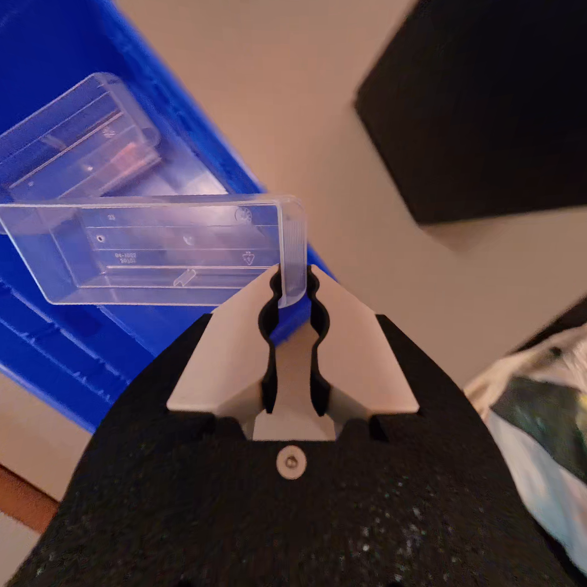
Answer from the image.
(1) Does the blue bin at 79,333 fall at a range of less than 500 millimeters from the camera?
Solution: Yes
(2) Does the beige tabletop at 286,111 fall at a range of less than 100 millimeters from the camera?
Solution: No
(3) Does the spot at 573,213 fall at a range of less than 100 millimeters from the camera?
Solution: No
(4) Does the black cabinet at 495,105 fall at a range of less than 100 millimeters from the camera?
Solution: No
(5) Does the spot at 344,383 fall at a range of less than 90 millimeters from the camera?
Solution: Yes
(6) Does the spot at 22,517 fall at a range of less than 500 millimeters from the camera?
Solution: Yes
